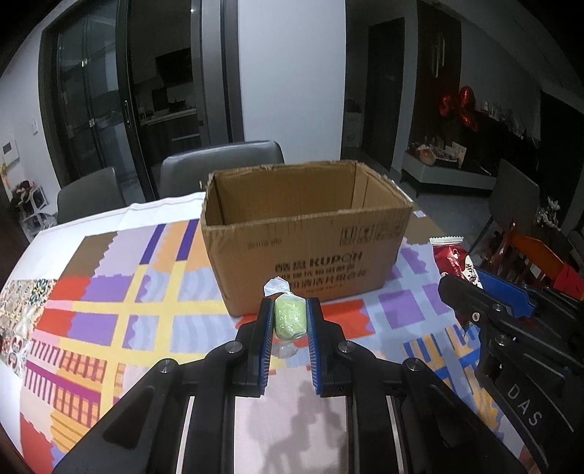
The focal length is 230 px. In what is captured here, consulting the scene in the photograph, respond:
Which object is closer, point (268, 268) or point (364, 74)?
point (268, 268)

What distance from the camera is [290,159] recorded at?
52.20 inches

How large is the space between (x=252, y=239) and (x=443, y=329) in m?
0.30

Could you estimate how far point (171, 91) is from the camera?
97.95 inches

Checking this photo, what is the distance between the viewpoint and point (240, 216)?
1.168 feet

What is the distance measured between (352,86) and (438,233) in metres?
3.48

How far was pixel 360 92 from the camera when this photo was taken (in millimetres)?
2756

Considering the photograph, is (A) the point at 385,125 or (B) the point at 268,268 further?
(A) the point at 385,125

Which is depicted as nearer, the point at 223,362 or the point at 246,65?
the point at 223,362

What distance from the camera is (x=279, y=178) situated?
329 millimetres

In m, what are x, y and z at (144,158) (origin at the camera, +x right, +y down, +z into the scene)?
(-1.008, -0.627, 1.234)

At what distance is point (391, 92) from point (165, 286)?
10.100 ft

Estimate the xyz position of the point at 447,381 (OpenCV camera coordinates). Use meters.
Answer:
(0.211, 0.179, 0.204)

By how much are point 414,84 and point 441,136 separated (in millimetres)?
700

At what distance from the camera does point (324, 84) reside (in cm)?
102.5

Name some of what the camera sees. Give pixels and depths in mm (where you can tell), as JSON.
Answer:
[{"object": "colourful patchwork cloth", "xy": [110, 292], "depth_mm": 321}, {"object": "clear wrapper", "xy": [289, 320]}, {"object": "open brown cardboard box", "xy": [310, 241], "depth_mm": 228}]

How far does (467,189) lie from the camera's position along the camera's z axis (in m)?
2.14

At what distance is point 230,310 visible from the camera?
282 mm
